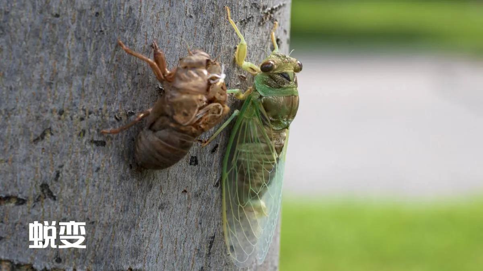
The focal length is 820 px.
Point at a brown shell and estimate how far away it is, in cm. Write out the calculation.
Location: (183, 111)
Endpoints: (146, 167), (215, 61)
Size in the image = √((215 - 146)² + (167 - 61)²) = 126 px
True size ≈ 2.5 cm
Depth = focal length × true size / size in the image = 820 × 2.5 / 126 = 16.3 cm
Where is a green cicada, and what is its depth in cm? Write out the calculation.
Location: (256, 153)
Endpoints: (243, 265), (276, 24)
Size in the image = √((276 - 243)² + (265 - 24)²) = 243 px
True size ≈ 5.9 cm
Depth = focal length × true size / size in the image = 820 × 5.9 / 243 = 19.9 cm
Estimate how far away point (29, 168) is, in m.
0.15
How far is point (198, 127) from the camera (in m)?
0.16
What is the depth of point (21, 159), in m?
0.15
